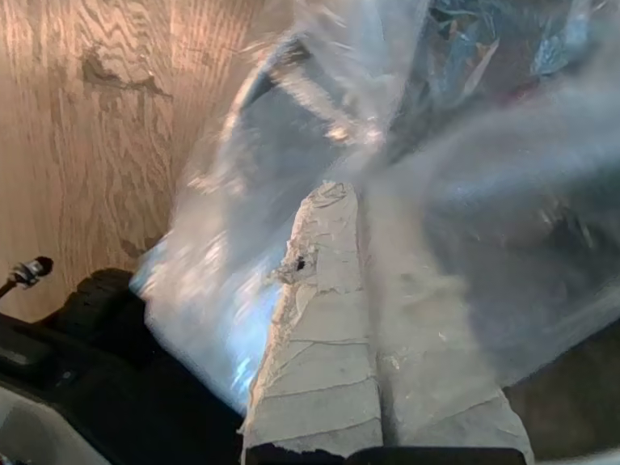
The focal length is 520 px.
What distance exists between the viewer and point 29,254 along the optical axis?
0.81 metres

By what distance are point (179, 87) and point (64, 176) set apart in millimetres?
245

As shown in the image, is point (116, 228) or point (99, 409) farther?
point (116, 228)

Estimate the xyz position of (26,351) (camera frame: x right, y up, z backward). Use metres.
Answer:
(-0.277, -0.116, -0.508)

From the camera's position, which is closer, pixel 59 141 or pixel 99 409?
pixel 99 409

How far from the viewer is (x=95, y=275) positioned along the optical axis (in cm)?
64.8

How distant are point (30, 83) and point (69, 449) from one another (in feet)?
1.54

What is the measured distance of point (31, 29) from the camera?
2.119 feet

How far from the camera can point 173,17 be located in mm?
558

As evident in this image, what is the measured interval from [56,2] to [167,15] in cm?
16.2

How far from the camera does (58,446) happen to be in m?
0.47

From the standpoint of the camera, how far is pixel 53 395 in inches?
18.15

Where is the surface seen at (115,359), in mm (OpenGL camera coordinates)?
(-193, -126, -517)

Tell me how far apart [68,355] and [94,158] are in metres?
0.28

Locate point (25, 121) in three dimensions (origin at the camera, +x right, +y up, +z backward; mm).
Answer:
(-389, 152, -709)

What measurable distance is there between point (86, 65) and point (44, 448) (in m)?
0.43

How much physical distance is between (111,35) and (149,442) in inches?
17.50

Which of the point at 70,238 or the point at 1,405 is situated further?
the point at 70,238

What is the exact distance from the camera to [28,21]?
643 mm

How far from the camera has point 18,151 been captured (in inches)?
28.96

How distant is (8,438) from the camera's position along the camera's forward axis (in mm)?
503
